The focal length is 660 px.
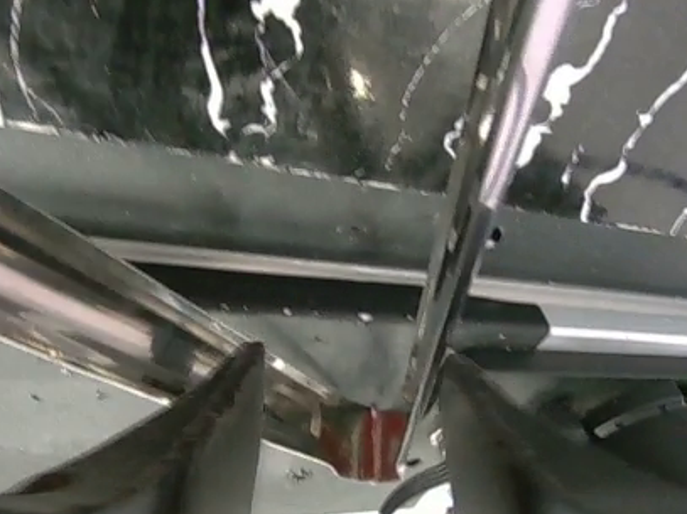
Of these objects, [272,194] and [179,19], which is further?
[272,194]

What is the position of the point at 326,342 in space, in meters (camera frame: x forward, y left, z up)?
(0.188, 0.005, -0.025)

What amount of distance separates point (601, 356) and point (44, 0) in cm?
19.9

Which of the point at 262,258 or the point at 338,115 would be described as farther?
the point at 262,258

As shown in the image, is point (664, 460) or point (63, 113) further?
point (664, 460)

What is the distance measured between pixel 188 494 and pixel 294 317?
0.095 meters

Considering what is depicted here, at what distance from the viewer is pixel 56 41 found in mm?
112

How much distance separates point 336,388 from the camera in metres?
0.204

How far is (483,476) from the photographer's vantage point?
3.95 inches

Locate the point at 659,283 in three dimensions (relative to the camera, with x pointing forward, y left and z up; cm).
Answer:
(24.1, -11.7, -1.0)

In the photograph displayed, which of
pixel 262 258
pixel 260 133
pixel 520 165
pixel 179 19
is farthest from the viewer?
pixel 262 258

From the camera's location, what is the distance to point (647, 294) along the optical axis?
242 mm

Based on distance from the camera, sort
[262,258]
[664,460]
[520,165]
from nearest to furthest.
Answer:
1. [520,165]
2. [262,258]
3. [664,460]

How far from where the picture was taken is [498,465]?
90mm

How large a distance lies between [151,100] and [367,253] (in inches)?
3.29

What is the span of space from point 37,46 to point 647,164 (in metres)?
0.141

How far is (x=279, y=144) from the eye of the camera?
5.40 inches

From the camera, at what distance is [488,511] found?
0.315 ft

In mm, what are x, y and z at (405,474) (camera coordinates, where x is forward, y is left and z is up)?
(241, -23, -81)

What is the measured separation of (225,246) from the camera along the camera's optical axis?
6.89 inches

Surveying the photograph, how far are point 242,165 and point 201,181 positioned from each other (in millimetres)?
10

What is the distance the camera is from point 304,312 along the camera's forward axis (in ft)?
0.585

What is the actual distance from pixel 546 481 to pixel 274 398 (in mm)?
110
